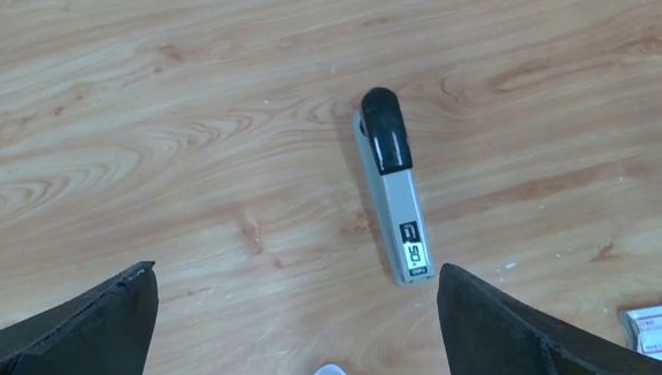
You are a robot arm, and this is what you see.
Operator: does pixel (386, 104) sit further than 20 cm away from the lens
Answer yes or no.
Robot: yes
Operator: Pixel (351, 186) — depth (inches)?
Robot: 16.4 in
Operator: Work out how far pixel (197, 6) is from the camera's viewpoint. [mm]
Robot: 452 mm
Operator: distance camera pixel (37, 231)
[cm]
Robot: 41.1 cm
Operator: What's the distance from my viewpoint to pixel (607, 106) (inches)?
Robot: 16.8 in
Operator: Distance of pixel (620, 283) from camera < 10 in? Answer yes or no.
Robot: no
